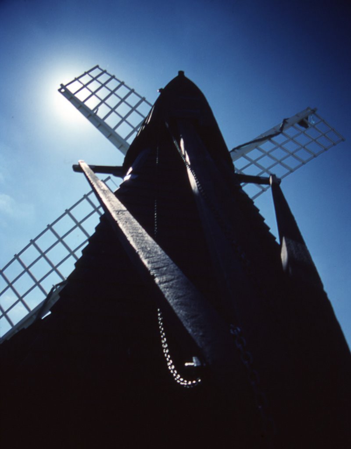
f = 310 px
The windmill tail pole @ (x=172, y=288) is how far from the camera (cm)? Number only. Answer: 407
